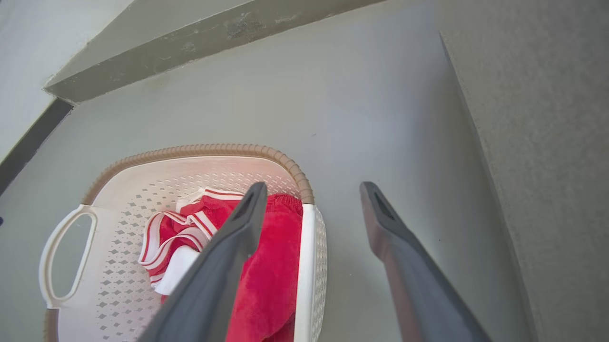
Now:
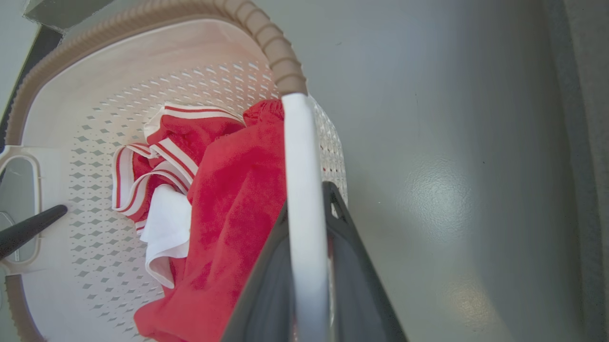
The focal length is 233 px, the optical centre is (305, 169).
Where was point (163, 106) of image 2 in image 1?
[203, 188]
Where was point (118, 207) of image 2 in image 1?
[143, 261]
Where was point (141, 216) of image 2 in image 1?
[158, 271]
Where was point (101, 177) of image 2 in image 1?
[135, 235]
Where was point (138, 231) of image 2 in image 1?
[153, 284]
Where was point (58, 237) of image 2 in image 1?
[94, 281]
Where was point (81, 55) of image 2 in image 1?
[168, 156]
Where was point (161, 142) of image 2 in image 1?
[196, 214]
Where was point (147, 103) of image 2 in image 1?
[191, 185]
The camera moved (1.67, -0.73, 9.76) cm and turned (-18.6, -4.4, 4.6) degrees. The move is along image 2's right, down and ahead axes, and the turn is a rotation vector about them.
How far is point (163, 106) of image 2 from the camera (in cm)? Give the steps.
In image 1: (203, 188)
Lens distortion: small
With the camera's turn undone = (203, 188) rotated by (18.6, 4.4, -4.6) degrees = (221, 119)
Disparity in x = 221 - 163 = 58 px
Pixels from centre = 221 - 305 = -84 px
Depth = (focal length * move right - pixels from centre * move ahead) / disparity = (233 * 1.67 - (-84) * 9.76) / 58 = (389.11 - (-819.84)) / 58 = 1208.95 / 58 = 20.8 cm
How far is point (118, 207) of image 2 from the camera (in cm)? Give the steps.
In image 1: (143, 261)
Lens distortion: small
With the camera's turn undone = (143, 261) rotated by (18.6, 4.4, -4.6) degrees = (183, 189)
Disparity in x = 183 - 118 = 65 px
Pixels from centre = 183 - 305 = -122 px
Depth = (focal length * move right - pixels from centre * move ahead) / disparity = (233 * 1.67 - (-122) * 9.76) / 65 = (389.11 - (-1190.72)) / 65 = 1579.83 / 65 = 24.3 cm
